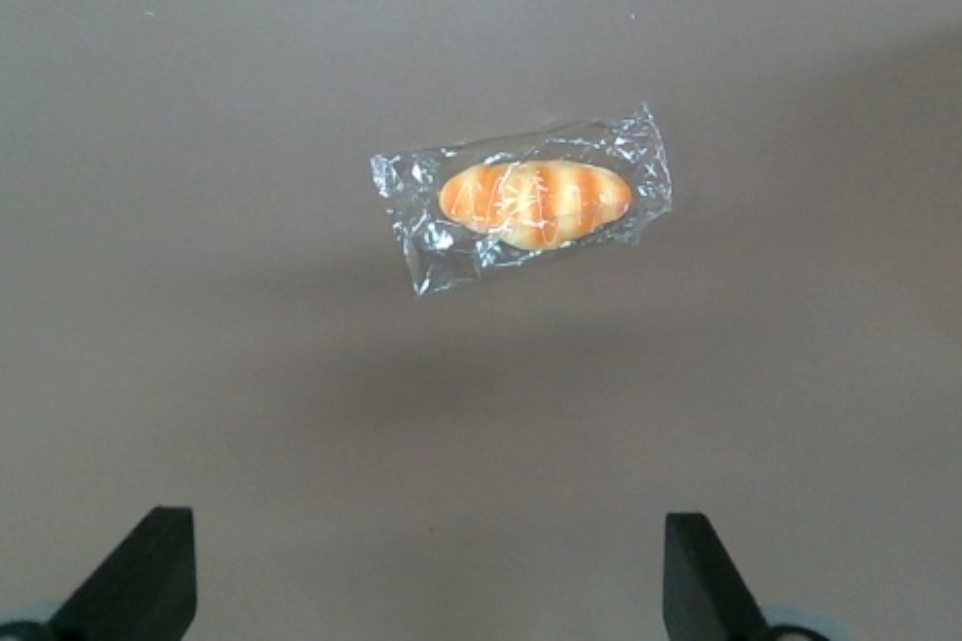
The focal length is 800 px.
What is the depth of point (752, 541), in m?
0.63
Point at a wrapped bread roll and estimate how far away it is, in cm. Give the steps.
Location: (530, 196)
Opposite edges: (439, 206), (631, 206)
Size in the image = 631 - 439 = 192 px
True size: about 13.6 cm
Depth = focal length * true size / size in the image = 800 * 13.6 / 192 = 56.7 cm
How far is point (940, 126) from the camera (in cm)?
57.3
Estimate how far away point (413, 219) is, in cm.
57.7
